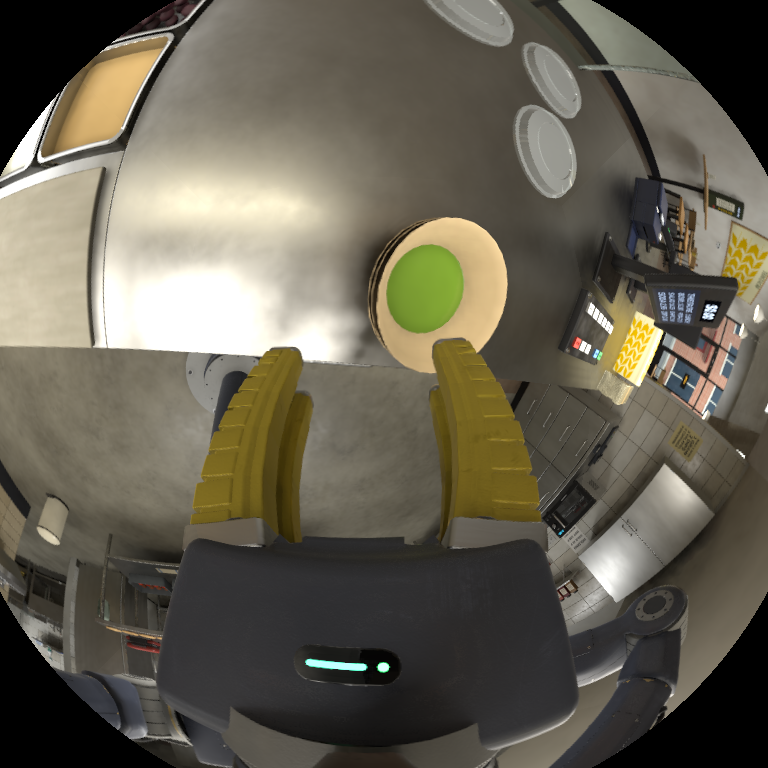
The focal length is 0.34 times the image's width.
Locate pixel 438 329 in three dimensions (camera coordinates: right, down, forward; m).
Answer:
(0.078, -0.078, 0.364)

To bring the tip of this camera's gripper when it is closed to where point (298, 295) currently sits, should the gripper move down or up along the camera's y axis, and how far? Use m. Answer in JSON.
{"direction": "up", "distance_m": 0.104}

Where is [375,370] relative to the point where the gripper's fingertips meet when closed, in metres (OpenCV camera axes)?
(-0.038, -0.073, 1.316)

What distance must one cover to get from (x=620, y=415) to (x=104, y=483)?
412.2 cm

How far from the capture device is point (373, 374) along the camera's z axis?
147.1 cm

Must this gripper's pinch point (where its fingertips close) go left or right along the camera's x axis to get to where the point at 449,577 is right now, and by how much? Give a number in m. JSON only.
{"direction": "right", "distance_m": 0.022}

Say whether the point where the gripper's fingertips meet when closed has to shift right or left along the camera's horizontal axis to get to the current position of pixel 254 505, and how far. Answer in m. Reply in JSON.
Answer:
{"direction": "left", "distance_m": 0.027}

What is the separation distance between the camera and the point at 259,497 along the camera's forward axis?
0.06m

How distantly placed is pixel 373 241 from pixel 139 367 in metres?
1.31

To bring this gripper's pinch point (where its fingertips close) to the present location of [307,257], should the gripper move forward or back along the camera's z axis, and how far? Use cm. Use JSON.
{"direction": "forward", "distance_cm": 12.6}

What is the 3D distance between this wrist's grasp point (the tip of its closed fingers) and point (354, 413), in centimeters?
143.5

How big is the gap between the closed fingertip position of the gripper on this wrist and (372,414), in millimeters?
1489

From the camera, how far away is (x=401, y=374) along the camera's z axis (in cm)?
155.1

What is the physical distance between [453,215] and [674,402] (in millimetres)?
2440

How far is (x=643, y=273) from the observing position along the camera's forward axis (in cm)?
41.4

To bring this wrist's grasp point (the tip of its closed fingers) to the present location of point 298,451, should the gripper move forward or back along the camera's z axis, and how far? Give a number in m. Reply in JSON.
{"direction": "back", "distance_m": 0.026}

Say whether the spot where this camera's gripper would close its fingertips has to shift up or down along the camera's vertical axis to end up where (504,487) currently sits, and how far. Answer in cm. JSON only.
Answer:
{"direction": "down", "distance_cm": 3.0}

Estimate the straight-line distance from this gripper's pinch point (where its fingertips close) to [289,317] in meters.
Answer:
0.20

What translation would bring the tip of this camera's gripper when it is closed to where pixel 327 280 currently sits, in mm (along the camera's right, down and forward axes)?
(-60, -123, 151)

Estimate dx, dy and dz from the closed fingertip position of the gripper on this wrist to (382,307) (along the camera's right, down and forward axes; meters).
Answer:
(0.007, -0.080, 0.128)
